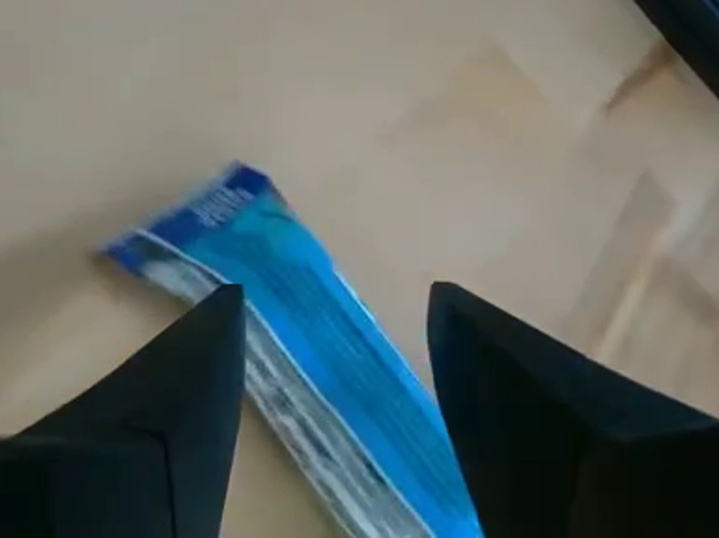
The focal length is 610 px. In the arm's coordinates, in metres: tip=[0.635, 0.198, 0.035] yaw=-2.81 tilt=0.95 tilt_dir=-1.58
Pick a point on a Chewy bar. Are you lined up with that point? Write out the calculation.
Chewy bar: at (340, 398)
Spot straight below the gripper: (286, 337)
Offset right in the image ≈ 0.012 m
Offset up in the image ≈ -0.012 m
Image right, in the arm's axes = (cos(yaw), sin(yaw)) = (cos(-2.81), sin(-2.81)) = (-0.946, -0.326)
Image up, in the arm's axes = (-sin(yaw), cos(yaw)) = (0.326, -0.946)
Move = offset right × image right + offset up × image up = 0.012 × (-0.946, -0.326) + (-0.012) × (0.326, -0.946) = (-0.015, 0.007) m
New position = tip + move = (0.635, 0.198) + (-0.015, 0.007) = (0.620, 0.205) m
Length of the move = √((-0.015)² + 0.007²) = 0.017 m
Lined up (within 0.02 m)? 0.017 < 0.02, so yes
